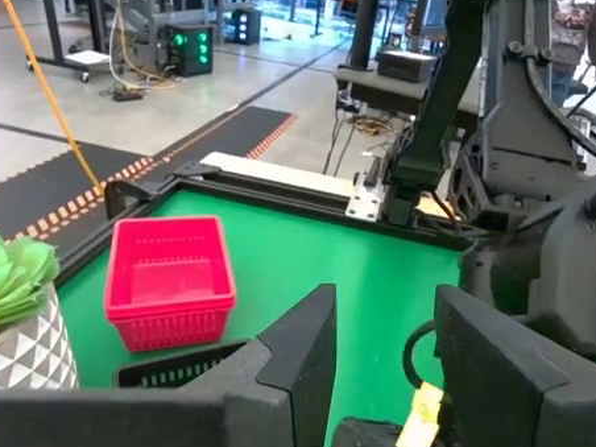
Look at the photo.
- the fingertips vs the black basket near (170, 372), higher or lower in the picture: higher
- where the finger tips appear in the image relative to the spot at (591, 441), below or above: above
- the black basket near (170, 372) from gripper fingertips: 30.2 centimetres
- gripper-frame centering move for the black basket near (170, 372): 15.5 centimetres to the left; 17.2 centimetres down
